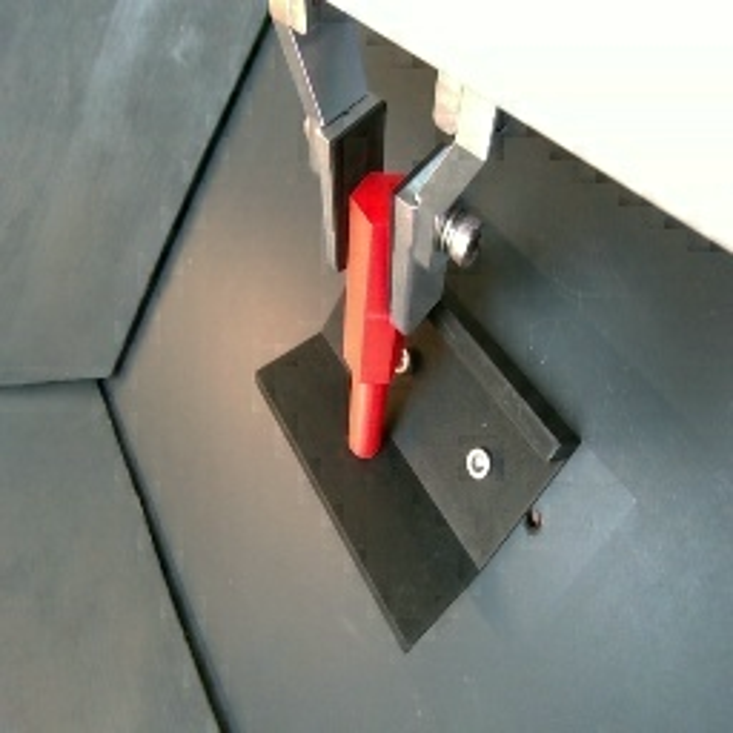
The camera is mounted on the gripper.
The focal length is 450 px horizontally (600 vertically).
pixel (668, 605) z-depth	15.8 cm
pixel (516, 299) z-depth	19.4 cm
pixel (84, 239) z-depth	32.3 cm
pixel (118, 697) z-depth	26.9 cm
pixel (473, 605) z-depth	19.5 cm
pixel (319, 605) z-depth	24.0 cm
